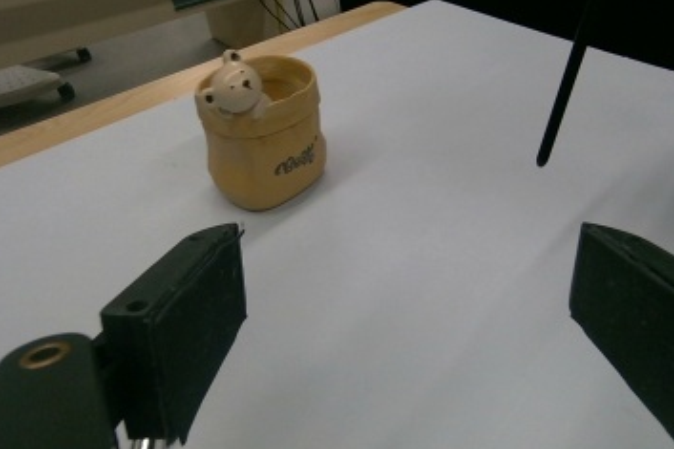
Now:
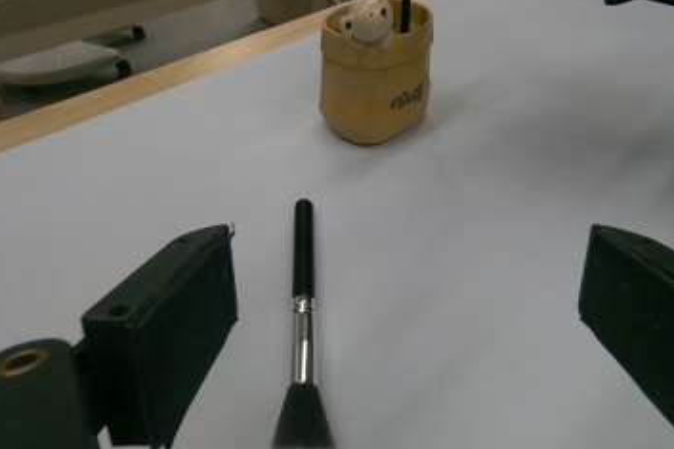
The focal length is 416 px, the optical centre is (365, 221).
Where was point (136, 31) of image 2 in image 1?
[81, 53]
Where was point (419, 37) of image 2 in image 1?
[297, 102]
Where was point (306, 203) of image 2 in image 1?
hidden
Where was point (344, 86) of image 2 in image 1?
[224, 154]
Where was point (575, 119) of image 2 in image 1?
[478, 173]
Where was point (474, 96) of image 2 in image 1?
[379, 148]
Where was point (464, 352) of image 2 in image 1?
out of view
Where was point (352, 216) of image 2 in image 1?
hidden
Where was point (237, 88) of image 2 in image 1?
[132, 144]
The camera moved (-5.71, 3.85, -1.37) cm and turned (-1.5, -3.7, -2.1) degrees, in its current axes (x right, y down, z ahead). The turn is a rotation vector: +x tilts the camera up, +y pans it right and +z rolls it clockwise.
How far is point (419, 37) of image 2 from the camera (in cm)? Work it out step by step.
Match in image 1: (297, 102)
Lens distortion: small
Without the rotation = (297, 102) rotated by (1.5, 3.7, 2.1) degrees = (328, 89)
Parallax in x = 328 - 419 = -91 px
Pixels from centre = 328 - 365 = -37 px
Depth = (focal length · move right - pixels from centre · move ahead) / parallax = (416 · (-5.71) - (-37) · (-1.37)) / (-91) = (-2375.36 - 50.69) / (-91) = -2426.05 / (-91) = 26.7 cm
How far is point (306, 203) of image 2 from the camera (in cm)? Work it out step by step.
Match in image 1: hidden, so can't triangulate
Depth by eye ≈ 25.7 cm
